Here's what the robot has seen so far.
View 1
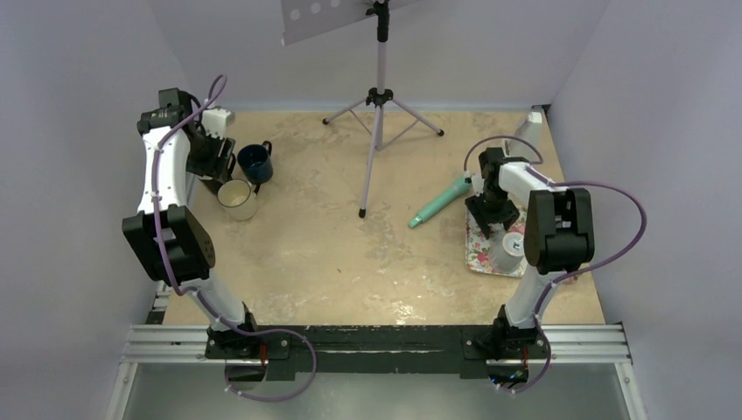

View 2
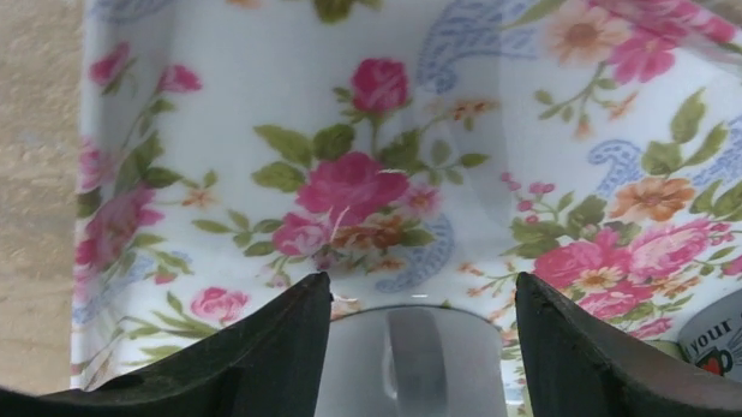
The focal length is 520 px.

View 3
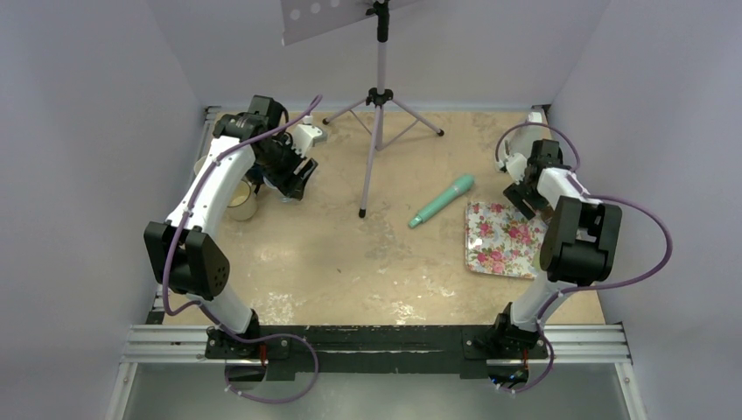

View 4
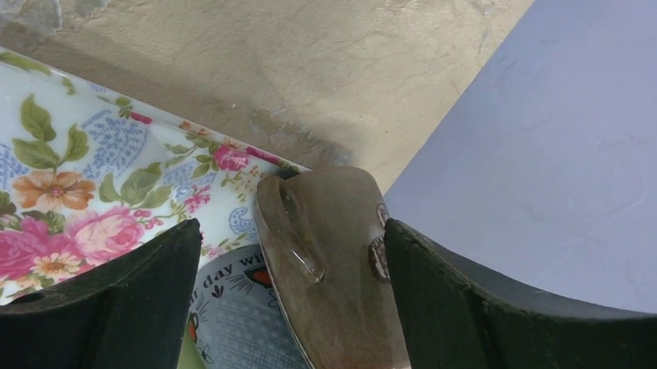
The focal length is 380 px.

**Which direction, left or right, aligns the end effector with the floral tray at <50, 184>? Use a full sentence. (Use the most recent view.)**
Relative to my fingers, the floral tray at <50, 184> is on my left.

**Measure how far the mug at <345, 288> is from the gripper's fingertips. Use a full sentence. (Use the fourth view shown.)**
Distance from the claw tips to the mug at <345, 288> is estimated at 0.027 m.

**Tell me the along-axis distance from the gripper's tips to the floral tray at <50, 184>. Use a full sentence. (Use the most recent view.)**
The floral tray at <50, 184> lies ahead of the gripper tips, along the gripper axis, by 0.009 m.

